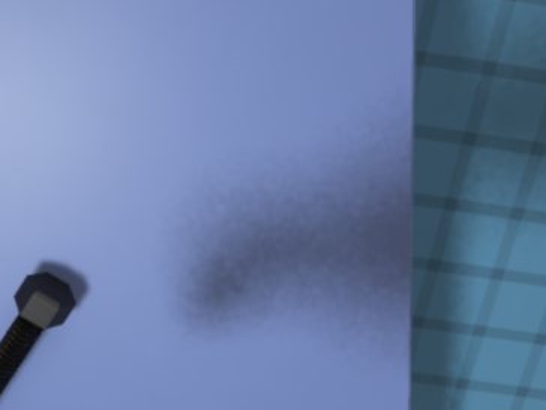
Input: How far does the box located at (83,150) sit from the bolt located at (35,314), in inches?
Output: 1.7in
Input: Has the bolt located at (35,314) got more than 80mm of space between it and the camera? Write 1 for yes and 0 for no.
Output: 1
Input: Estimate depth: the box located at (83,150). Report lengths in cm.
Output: 17.6cm
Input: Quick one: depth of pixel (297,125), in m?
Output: 0.177m
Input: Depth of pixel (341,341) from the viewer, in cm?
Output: 19.7cm
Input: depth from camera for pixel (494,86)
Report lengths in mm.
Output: 257mm
